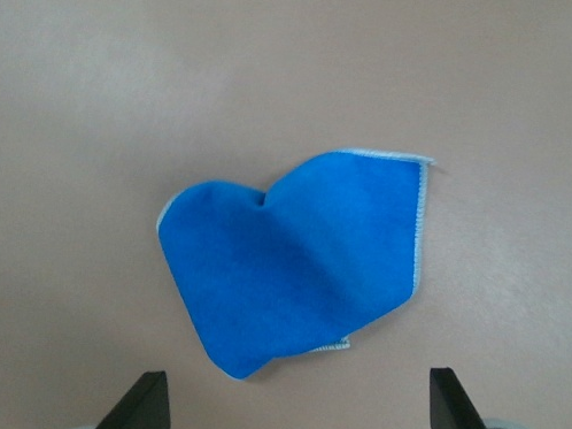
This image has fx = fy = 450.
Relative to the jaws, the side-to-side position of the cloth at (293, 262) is 1.6 centimetres to the left.
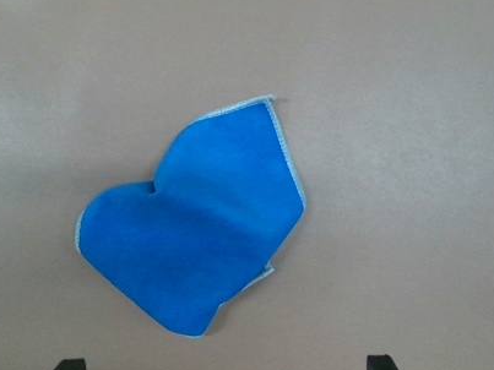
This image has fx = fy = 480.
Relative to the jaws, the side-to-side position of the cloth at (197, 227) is 4.4 centimetres to the left.
